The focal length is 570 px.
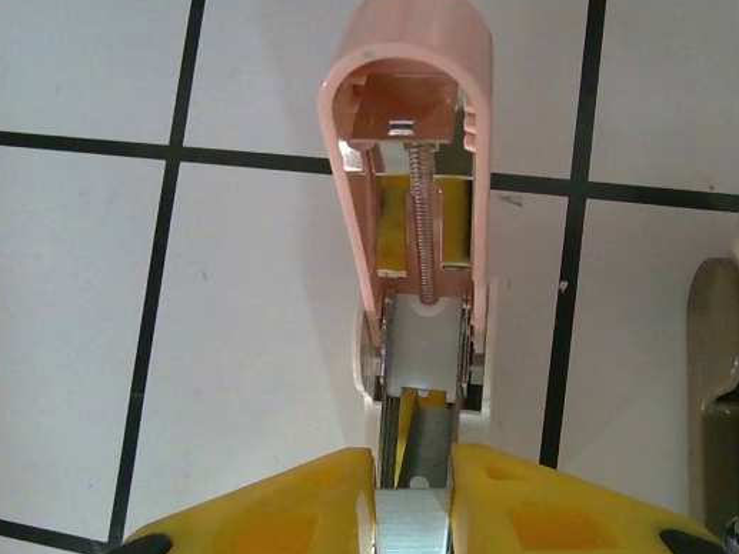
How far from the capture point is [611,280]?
122 mm

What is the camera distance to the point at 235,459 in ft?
0.450

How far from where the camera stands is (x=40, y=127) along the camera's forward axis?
0.155m

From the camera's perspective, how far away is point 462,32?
6.5 centimetres

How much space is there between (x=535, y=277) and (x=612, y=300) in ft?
0.057

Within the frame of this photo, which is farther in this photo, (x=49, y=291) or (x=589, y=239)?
(x=49, y=291)

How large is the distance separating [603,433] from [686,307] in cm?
3.3

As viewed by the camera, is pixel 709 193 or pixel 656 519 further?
pixel 709 193

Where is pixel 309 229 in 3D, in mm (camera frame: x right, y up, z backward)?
(-14, 12, -137)

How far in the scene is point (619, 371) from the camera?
12.0 cm

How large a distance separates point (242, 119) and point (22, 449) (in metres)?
0.102

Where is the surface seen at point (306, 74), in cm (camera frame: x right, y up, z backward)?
(-1.5, 5.0, -14.0)

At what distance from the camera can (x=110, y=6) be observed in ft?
0.501

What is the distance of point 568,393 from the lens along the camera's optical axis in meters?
0.122

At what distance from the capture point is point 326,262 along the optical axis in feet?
0.445

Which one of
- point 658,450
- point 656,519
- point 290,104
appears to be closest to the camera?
point 656,519

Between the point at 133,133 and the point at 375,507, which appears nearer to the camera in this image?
the point at 375,507

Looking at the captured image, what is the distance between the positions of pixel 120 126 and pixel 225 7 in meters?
0.041

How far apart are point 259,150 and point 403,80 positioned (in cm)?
7.8

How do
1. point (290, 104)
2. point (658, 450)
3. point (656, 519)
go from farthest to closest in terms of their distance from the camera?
point (290, 104), point (658, 450), point (656, 519)

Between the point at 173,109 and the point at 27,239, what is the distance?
52 mm

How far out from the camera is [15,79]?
0.516 feet

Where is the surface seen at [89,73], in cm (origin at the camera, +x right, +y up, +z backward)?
(-7.5, 5.4, -15.3)
